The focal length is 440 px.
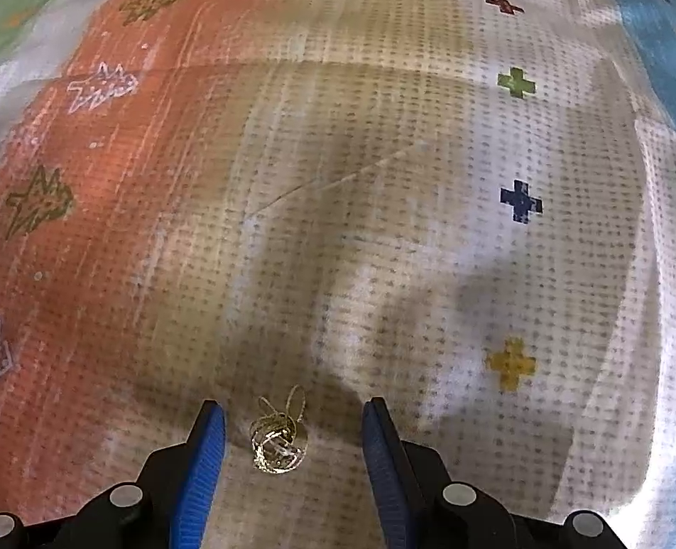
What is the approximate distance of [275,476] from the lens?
114mm

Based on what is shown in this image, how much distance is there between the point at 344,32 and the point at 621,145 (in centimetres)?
12.8

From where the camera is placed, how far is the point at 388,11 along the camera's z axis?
0.182 m

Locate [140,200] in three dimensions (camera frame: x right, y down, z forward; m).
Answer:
(-0.074, -0.029, 0.152)

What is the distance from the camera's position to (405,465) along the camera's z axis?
0.084 m

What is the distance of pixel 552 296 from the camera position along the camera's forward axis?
0.128 meters

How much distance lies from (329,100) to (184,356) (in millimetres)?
109

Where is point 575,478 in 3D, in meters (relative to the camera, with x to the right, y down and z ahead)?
(0.073, 0.058, 0.106)

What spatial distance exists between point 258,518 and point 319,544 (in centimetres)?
1.9

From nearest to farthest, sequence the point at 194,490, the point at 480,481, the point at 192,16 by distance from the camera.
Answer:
the point at 194,490
the point at 480,481
the point at 192,16

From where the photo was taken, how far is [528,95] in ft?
0.517

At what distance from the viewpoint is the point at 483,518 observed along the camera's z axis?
6.7 centimetres

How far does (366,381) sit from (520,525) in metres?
0.062

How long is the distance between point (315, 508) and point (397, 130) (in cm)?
12.9

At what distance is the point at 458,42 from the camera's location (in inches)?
6.73

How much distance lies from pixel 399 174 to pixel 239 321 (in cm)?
7.2

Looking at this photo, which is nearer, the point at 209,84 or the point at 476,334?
the point at 476,334

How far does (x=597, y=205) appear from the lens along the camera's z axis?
0.138 meters

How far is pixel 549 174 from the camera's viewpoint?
0.144 m

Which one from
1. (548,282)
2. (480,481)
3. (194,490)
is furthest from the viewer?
(548,282)

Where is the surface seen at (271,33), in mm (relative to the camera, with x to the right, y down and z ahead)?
(-28, -113, 180)

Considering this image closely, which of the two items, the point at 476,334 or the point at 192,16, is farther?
the point at 192,16

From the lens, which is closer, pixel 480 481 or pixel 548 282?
pixel 480 481
